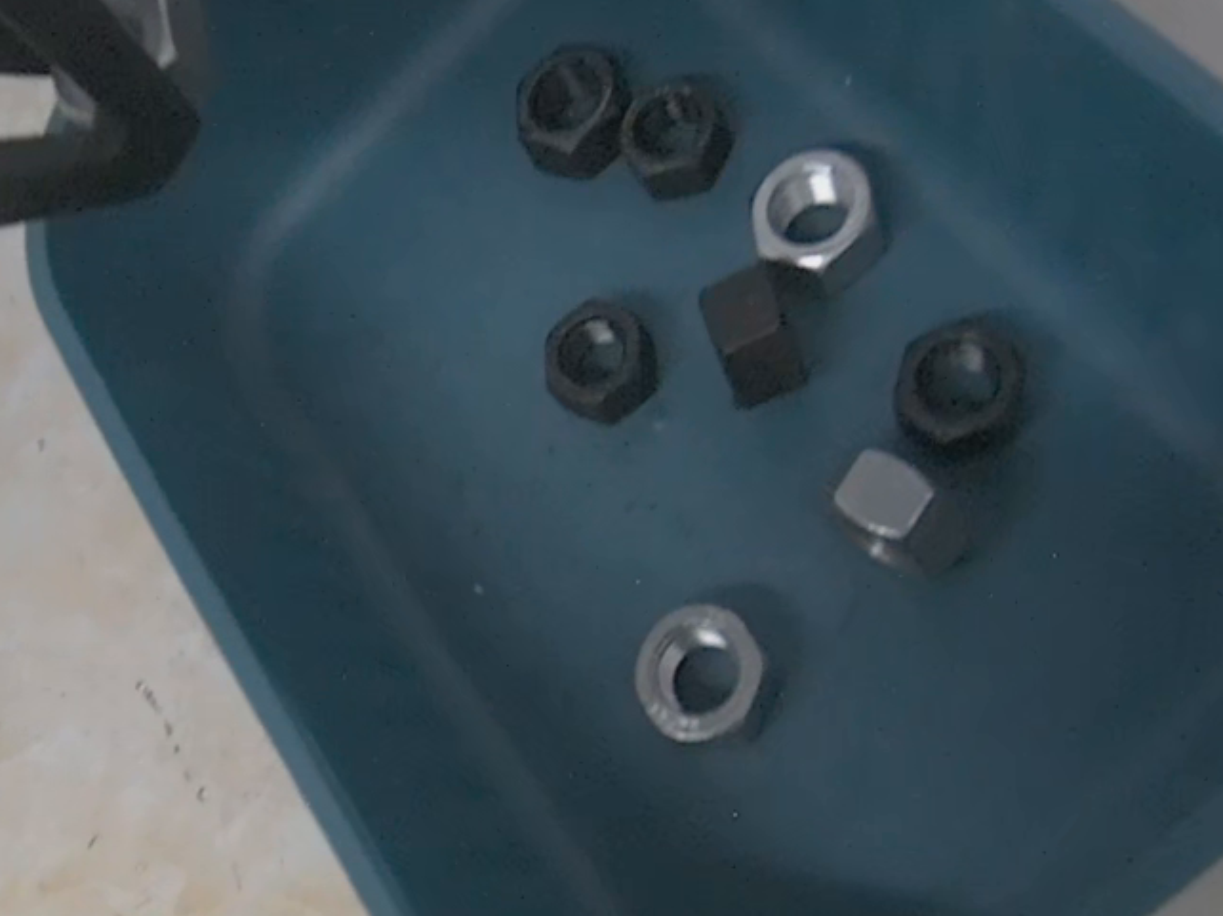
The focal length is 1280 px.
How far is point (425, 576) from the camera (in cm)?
27.8
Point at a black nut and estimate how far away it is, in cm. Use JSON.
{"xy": [570, 105], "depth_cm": 28.8}
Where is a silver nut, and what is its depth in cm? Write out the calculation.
Position in the image: (812, 200)
Edges: (797, 155), (831, 290)
Size in pixels = sqrt((831 - 797)^2 + (290 - 155)^2) = 139 px
Real size: about 2.7 cm
Depth = focal length * real size / size in pixels = 1280 * 2.7 / 139 = 24.9 cm
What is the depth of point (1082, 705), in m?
0.218
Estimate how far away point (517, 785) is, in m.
0.256
